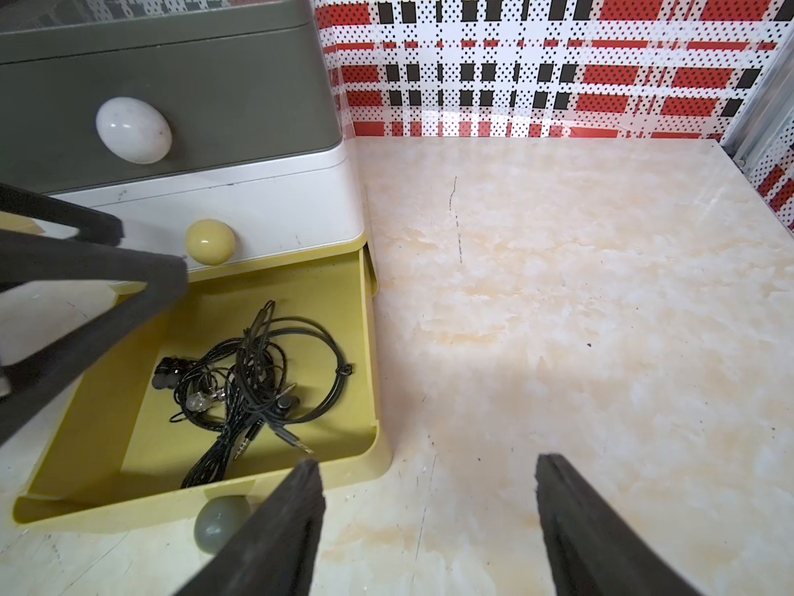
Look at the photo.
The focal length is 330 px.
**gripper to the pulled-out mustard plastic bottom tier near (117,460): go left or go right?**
Going by the photo, left.

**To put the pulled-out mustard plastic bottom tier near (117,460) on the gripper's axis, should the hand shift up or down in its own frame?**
Shift down.

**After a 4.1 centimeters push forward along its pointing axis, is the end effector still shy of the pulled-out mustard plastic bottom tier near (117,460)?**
yes

